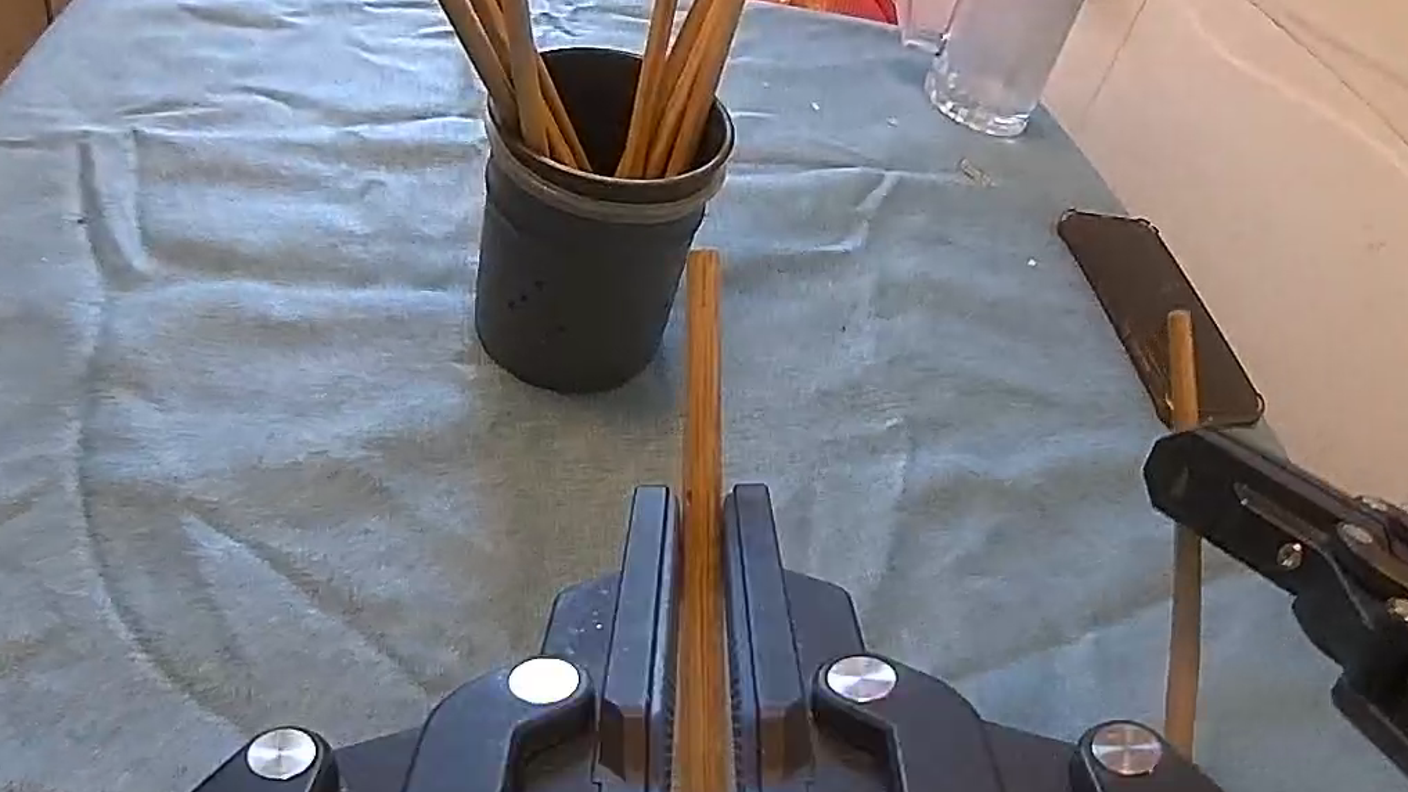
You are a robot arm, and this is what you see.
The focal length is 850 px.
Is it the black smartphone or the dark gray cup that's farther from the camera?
black smartphone
